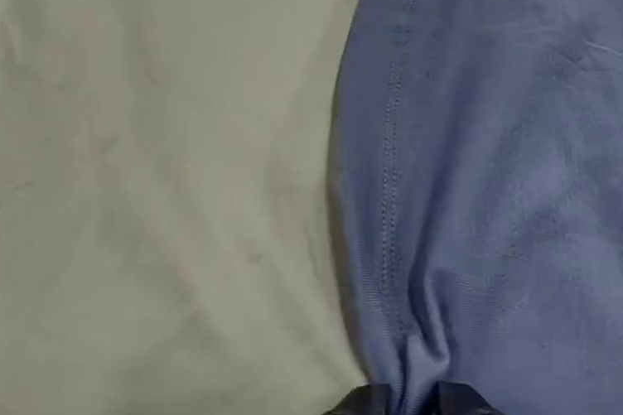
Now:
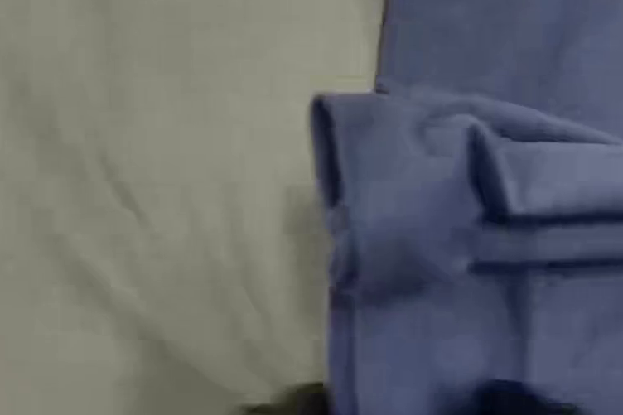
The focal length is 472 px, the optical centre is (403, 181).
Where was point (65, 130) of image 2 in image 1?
out of view
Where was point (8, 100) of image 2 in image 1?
out of view
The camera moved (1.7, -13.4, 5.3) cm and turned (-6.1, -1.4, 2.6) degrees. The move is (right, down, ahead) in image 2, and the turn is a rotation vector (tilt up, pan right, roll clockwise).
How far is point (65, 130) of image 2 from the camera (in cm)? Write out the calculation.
In image 1: out of view, so can't triangulate
Depth ≈ 14.0 cm
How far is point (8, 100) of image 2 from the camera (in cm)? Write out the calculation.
In image 1: out of view, so can't triangulate
Depth ≈ 14.4 cm
